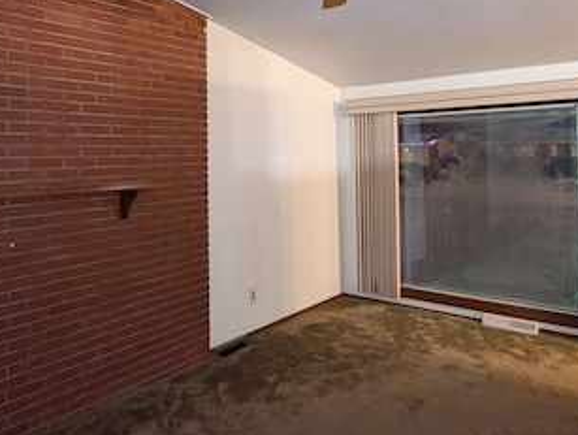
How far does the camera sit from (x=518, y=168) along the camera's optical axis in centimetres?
413

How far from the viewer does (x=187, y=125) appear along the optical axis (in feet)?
11.4

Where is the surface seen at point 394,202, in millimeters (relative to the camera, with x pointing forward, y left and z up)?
(4717, -996, 178)

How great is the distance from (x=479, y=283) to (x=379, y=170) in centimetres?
132

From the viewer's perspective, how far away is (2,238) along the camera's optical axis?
267 centimetres

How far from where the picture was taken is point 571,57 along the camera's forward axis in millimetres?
3501

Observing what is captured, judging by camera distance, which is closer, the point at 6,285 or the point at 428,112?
the point at 6,285

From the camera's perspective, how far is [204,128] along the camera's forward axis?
11.9ft

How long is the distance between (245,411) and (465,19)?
2.72m

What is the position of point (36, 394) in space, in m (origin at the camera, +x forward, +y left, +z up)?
(2.90, 1.34, -0.91)

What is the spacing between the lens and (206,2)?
3286mm

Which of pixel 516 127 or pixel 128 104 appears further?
pixel 516 127

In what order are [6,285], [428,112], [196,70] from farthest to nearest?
[428,112] > [196,70] > [6,285]

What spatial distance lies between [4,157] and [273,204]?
215 cm

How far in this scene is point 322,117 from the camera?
4.77 metres

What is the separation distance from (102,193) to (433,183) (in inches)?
116

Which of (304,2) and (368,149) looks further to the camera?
(368,149)

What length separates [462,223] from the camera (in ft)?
14.9

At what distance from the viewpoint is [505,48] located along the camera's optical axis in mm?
3425

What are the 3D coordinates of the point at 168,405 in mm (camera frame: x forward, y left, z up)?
(3147, 693, -1054)

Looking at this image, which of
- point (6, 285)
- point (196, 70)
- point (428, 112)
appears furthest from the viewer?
point (428, 112)

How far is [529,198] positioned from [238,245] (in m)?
2.41

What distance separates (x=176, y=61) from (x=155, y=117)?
0.43 m
